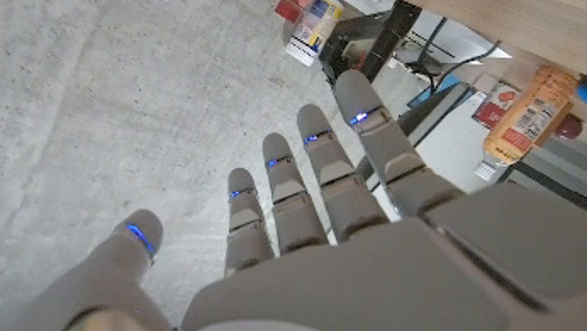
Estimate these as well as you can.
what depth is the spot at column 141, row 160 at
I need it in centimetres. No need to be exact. ~109cm
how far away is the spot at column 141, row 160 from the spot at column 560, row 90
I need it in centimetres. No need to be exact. ~98cm
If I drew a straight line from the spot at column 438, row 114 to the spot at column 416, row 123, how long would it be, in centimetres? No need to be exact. ~4cm
